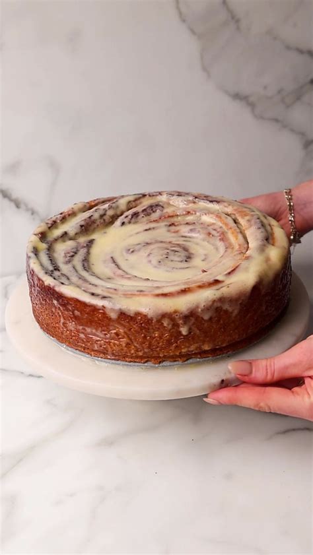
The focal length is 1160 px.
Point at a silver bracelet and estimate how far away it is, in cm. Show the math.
Pixel: (291, 218)
Edge pixels: (287, 189), (296, 243)
Apparent size = sqrt((296 - 287)**2 + (243 - 189)**2) = 55 px
Actual size ~ 6.3 cm
Distance = focal length * actual size / apparent size = 1160 * 6.3 / 55 = 132.9 cm
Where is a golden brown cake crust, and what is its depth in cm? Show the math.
Pixel: (139, 292)
Edge pixels: (28, 278), (290, 274)
Apparent size = sqrt((290 - 28)**2 + (278 - 274)**2) = 262 px
Actual size ~ 24.3 cm
Distance = focal length * actual size / apparent size = 1160 * 24.3 / 262 = 107.6 cm
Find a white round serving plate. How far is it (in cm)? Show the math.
Pixel: (142, 374)
Edge pixels: (26, 358), (304, 334)
Apparent size = sqrt((304 - 26)**2 + (358 - 334)**2) = 279 px
Actual size ~ 25.2 cm
Distance = focal length * actual size / apparent size = 1160 * 25.2 / 279 = 104.8 cm
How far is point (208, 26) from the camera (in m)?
1.476
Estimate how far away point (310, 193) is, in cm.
129.2
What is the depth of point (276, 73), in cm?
151.1
